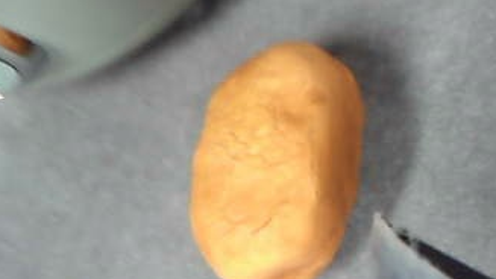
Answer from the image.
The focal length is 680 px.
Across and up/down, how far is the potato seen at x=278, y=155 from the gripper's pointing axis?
1.8 inches to the right, 1.2 inches down
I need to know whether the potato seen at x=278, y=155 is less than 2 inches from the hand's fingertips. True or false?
False
